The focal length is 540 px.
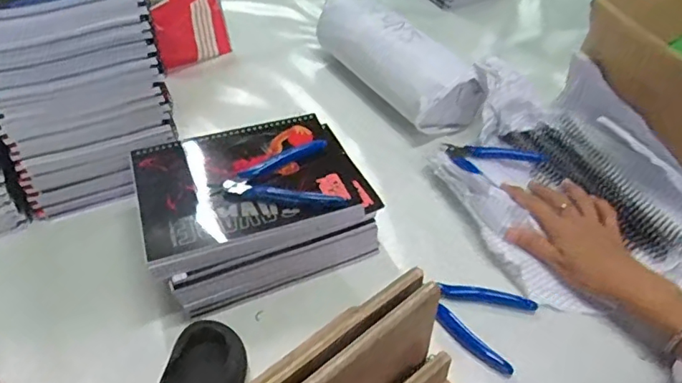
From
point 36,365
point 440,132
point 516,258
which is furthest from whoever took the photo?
point 440,132

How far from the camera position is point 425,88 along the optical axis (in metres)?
0.643

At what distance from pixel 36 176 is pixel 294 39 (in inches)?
17.46

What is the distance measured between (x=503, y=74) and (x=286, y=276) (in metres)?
0.362

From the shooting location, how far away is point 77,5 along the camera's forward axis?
0.464 metres

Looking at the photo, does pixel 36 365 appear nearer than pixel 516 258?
Yes

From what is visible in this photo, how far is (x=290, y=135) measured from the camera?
1.842 feet

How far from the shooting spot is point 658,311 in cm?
47.2

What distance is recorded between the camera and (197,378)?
445mm

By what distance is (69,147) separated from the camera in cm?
54.0

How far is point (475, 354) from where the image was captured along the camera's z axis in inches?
18.85

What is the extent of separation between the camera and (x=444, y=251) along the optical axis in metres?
0.565

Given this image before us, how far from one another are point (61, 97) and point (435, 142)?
410 millimetres

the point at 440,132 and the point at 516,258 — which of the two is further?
the point at 440,132

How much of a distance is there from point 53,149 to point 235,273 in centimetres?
22.7

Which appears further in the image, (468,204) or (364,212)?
(468,204)

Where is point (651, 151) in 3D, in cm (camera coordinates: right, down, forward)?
(33.3, -4.3, 58.0)

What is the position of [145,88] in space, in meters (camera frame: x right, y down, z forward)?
(-0.194, -0.103, 0.534)

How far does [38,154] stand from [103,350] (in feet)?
0.671

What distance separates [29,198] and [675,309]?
626mm

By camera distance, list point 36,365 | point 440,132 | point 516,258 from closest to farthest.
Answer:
point 36,365, point 516,258, point 440,132

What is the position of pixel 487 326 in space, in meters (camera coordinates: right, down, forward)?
(0.135, 0.125, 0.497)

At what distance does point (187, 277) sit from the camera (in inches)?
18.58
